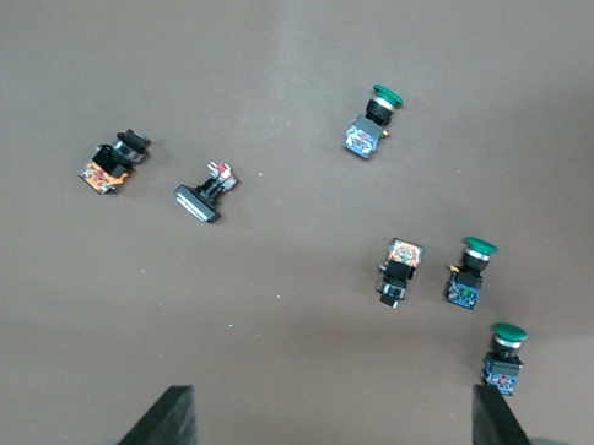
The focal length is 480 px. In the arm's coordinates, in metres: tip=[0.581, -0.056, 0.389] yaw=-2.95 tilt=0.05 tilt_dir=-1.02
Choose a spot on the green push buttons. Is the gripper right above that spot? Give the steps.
Green push buttons: at (471, 272)
Where the gripper would land: (358, 255)
Gap right in the picture ≈ 0.130 m
Gap up in the picture ≈ -0.019 m
Picture right, in the arm's axes = (cos(yaw), sin(yaw)) = (cos(-2.95), sin(-2.95)) = (-0.982, -0.190)
Picture up, in the arm's axes = (-sin(yaw), cos(yaw)) = (0.190, -0.982)
Move = gap right × picture right + gap up × picture up = 0.130 × (-0.982, -0.190) + (-0.019) × (0.190, -0.982) = (-0.131, -0.006) m
New position = tip + move = (0.581, -0.056) + (-0.131, -0.006) = (0.450, -0.062) m
Length of the move = √((-0.131)² + (-0.006)²) = 0.131 m
Lined up (within 0.02 m)? 0.131 ≥ 0.02, so no
